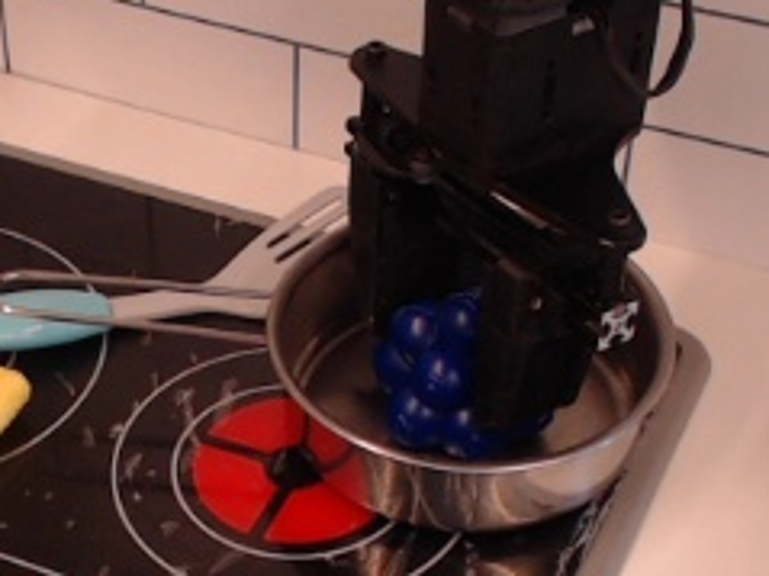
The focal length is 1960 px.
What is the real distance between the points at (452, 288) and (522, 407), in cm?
5.2
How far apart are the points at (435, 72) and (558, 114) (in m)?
0.029
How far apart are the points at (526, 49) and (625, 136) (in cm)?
4.2
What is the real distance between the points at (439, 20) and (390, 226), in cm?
6.4
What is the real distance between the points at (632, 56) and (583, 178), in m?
0.030
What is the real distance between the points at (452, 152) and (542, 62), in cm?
3.0
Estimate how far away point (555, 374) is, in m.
0.466
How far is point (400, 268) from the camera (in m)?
0.491
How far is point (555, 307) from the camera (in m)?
0.437
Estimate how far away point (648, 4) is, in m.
0.430
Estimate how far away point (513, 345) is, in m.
0.441
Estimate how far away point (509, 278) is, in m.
0.433
